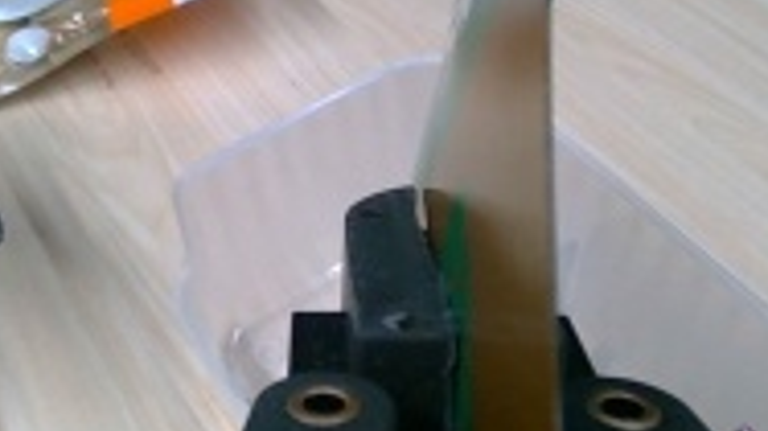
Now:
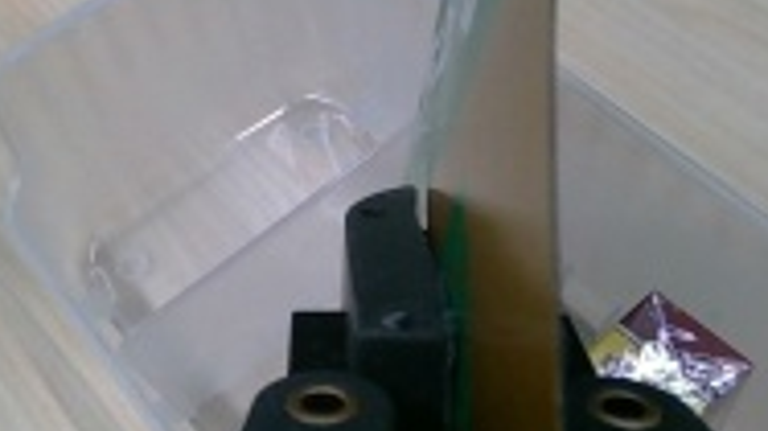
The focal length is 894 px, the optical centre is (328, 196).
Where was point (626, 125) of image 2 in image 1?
[726, 281]
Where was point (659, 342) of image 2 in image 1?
out of view
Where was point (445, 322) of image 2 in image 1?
on the gripper
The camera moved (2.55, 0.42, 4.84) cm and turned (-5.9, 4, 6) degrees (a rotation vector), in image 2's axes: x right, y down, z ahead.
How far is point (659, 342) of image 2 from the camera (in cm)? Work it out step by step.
Match in image 1: out of view, so can't triangulate
Depth: about 16.7 cm
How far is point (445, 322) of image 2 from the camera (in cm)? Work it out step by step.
Match in image 1: it moves with the camera, so can't triangulate
Depth: about 8.2 cm
